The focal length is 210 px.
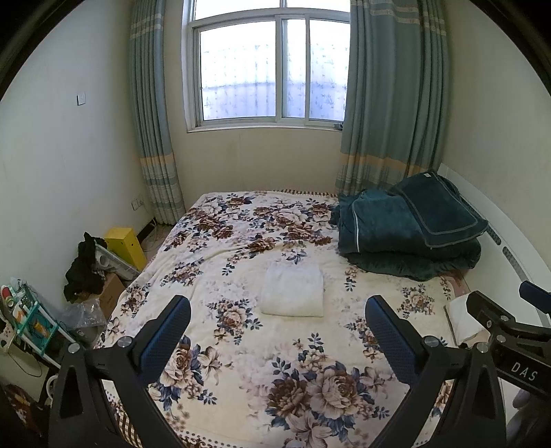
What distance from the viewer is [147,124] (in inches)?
55.25

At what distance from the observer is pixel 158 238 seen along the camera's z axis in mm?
1984

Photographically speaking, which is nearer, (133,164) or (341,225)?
(341,225)

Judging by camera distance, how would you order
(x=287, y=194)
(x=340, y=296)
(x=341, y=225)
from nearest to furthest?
(x=340, y=296) < (x=341, y=225) < (x=287, y=194)

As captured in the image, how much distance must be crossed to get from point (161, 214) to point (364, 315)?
2099 millimetres

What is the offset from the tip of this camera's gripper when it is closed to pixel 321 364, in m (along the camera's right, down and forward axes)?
(0.158, 0.400, 0.475)

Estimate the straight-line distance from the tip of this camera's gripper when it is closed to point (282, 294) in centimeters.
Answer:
70.3

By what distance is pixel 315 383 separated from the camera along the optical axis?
21.60 inches

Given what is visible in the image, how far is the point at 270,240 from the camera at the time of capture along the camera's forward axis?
1.12 meters

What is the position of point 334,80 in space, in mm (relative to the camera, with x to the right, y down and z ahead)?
(463, -1206, 1268)

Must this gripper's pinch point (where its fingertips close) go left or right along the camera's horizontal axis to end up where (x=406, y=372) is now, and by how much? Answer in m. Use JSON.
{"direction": "right", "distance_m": 0.060}

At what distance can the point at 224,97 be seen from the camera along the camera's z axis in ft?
4.96

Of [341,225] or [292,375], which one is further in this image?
[341,225]

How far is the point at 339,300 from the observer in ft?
2.71

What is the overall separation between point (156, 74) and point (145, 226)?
1538 mm

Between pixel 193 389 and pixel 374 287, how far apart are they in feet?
2.74

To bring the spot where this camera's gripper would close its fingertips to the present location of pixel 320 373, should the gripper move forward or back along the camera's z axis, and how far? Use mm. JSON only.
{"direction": "forward", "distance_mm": 449}

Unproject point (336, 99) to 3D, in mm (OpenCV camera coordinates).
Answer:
(484, -1067, 1358)

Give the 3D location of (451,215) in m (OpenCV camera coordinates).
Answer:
(0.839, -0.097, 0.743)

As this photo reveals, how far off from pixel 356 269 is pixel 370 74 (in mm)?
1268

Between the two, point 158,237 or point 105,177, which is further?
point 158,237

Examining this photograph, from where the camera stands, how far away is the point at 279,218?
1.27 m

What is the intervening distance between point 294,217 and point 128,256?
137.3 centimetres

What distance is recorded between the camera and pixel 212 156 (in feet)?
5.56

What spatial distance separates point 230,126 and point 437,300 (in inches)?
72.20

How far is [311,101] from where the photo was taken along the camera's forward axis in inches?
55.22

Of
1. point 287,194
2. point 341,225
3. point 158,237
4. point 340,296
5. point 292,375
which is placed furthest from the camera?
point 158,237
